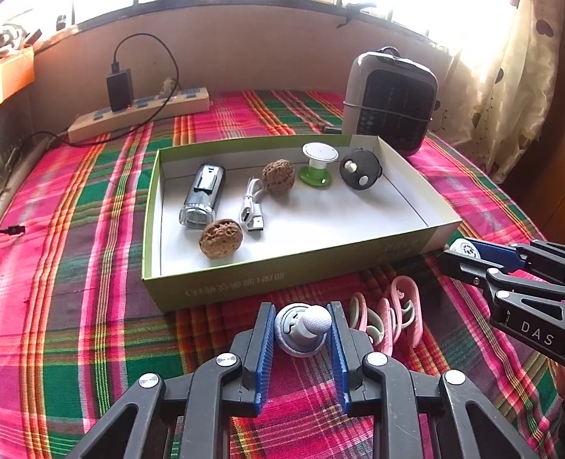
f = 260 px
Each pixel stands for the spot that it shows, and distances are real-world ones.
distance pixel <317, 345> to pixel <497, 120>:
83 cm
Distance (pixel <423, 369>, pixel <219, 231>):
16 cm
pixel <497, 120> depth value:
51 cm
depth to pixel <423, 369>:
13 cm
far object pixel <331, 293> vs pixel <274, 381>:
Pixel <331, 293>
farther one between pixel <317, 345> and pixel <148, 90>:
Pixel <148, 90>
